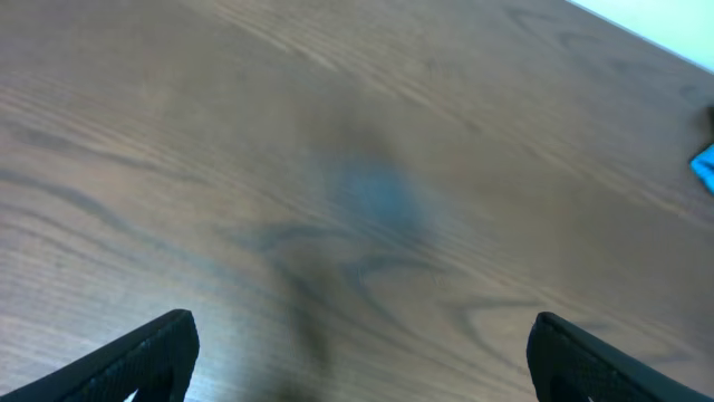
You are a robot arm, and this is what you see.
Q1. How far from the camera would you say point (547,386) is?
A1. 8.6 cm

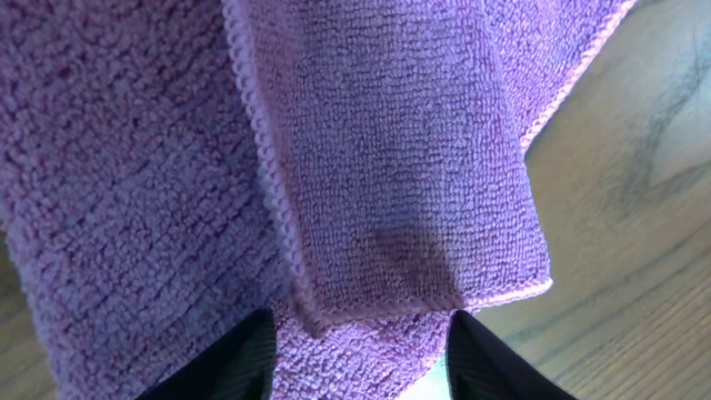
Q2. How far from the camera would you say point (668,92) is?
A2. 12.1 cm

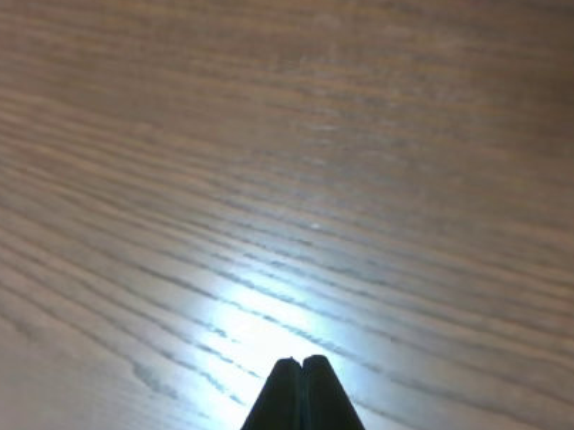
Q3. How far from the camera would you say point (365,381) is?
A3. 19.5 cm

